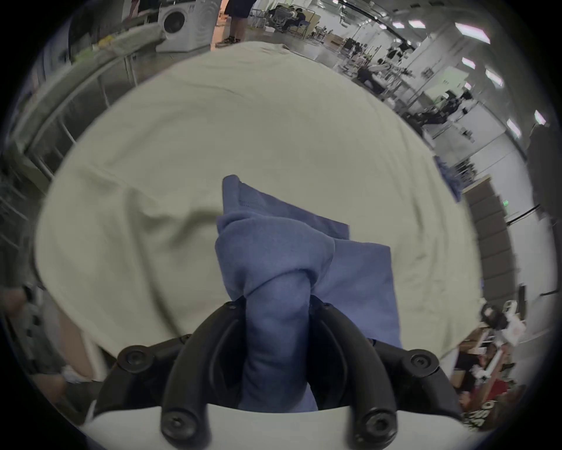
Estimate the camera's range to the surface at (156, 151). Measure in centimeters. Answer: 16
Does the surface at (409, 240) fall at a range of less than 10 centimeters from the camera? Answer: no
camera to the surface at (346, 102) longer than camera to the surface at (359, 212)? Answer: yes
how far the surface at (359, 212) from the surface at (409, 240)
Measure in centimeters. Answer: 15
